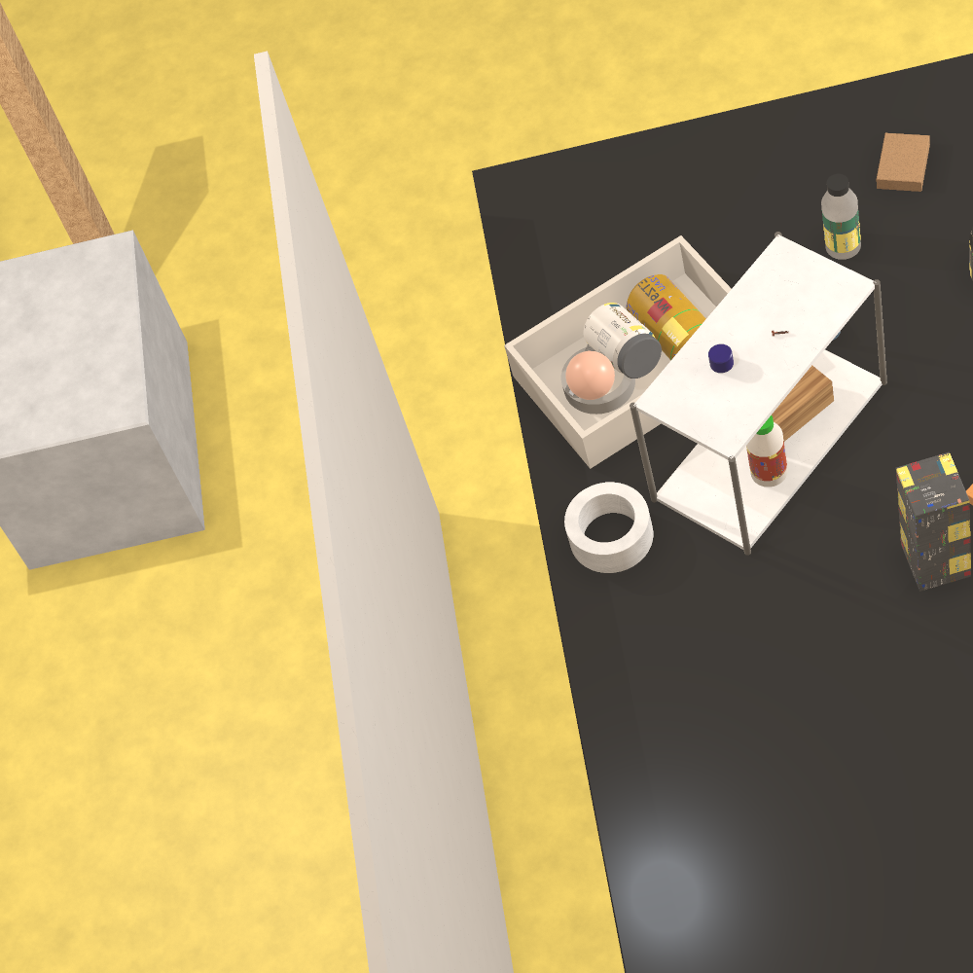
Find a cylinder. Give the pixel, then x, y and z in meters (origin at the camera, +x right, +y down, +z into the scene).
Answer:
(721, 358), at (0.298, -0.162, 3.014)

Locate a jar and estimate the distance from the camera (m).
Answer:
(665, 312), 3.286 m

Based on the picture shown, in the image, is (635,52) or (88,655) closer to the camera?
(88,655)

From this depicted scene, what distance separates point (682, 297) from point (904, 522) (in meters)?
0.493

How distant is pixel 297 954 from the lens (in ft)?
12.910

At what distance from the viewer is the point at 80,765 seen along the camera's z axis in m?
4.206

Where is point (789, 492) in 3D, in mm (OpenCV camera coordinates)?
(405, 8, 3173)

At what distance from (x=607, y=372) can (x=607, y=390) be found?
0.028m

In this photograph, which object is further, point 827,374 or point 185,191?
point 185,191

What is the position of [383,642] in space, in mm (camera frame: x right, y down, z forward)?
(-136, 207, 3152)

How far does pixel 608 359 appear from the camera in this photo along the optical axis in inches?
127.42

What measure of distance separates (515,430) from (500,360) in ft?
0.547

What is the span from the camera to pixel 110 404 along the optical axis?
417.0 cm

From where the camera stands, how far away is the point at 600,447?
10.622 ft

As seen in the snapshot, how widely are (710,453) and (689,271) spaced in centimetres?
30.6

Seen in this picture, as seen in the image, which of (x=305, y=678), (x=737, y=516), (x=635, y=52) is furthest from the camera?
(x=635, y=52)

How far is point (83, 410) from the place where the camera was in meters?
4.174

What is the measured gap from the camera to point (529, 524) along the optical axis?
4.308 metres

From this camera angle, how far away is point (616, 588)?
10.338 feet
